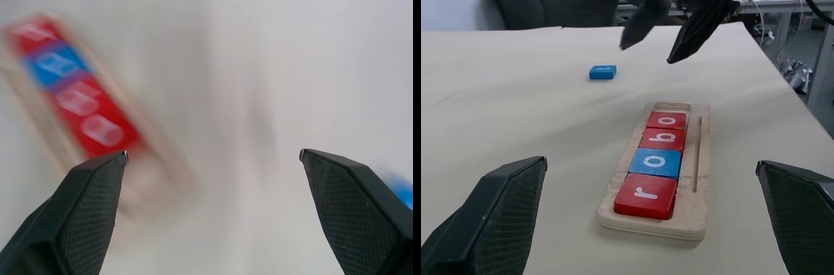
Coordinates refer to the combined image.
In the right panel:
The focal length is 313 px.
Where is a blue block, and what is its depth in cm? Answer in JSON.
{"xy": [603, 73], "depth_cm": 39.3}
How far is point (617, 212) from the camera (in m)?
0.181
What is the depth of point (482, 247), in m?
0.060
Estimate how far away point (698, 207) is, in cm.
18.0
